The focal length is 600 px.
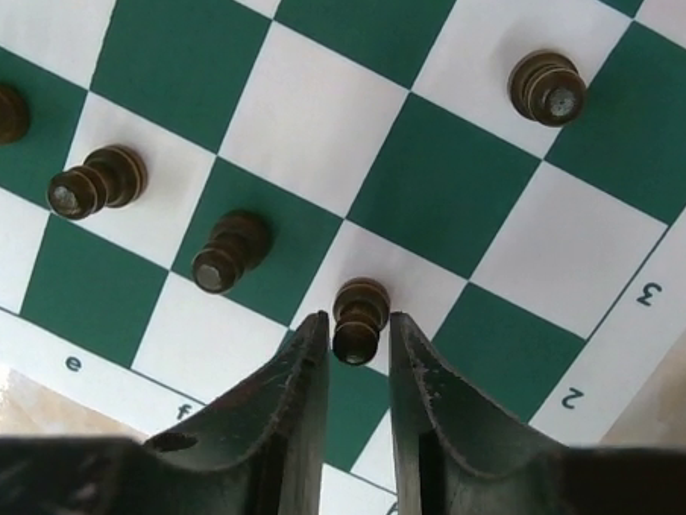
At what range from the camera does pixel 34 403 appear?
196mm

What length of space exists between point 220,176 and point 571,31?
0.307ft

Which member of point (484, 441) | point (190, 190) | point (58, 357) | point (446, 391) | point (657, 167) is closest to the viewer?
point (484, 441)

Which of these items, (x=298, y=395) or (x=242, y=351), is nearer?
(x=298, y=395)

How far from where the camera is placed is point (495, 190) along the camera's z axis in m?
0.149

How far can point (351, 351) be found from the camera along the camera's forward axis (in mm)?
142

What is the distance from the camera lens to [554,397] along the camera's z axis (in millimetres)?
167

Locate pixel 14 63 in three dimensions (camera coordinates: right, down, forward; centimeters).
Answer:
(-8.4, -5.0, 15.5)

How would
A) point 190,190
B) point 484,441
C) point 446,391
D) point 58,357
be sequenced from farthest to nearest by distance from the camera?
point 58,357 → point 190,190 → point 446,391 → point 484,441

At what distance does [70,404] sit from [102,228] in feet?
0.208

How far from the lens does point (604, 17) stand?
130 millimetres

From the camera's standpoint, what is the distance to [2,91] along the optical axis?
15.4 cm

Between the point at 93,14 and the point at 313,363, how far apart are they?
104 millimetres

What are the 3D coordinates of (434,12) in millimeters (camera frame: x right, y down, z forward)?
(21, -57, 136)

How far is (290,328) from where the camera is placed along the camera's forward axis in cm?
17.1

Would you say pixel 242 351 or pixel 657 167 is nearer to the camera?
pixel 657 167

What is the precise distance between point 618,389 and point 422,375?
0.091 metres

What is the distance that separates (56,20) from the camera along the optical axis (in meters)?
0.150

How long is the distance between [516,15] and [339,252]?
7.3cm

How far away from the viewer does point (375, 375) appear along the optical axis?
0.567ft

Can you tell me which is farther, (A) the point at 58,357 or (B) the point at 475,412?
(A) the point at 58,357

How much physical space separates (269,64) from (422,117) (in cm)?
4.0

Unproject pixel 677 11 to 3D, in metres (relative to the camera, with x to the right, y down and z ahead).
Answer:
(0.075, -0.055, 0.127)
